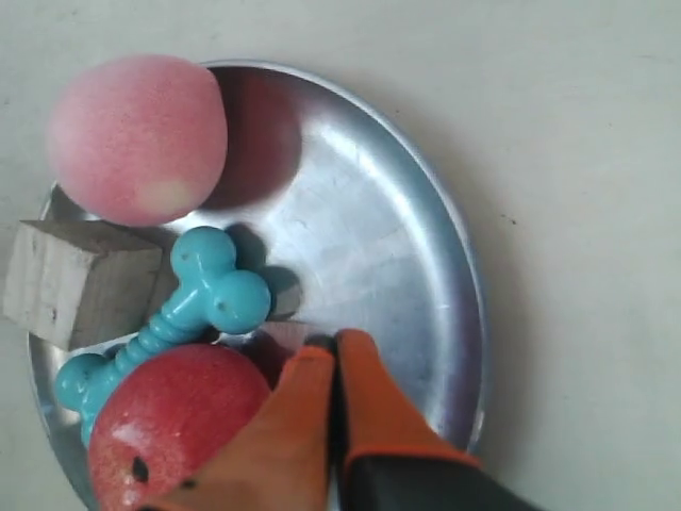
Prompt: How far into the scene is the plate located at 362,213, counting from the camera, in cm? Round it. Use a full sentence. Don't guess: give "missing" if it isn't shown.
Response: Along the camera's viewing axis, the plate located at 362,213 is 24 cm out.

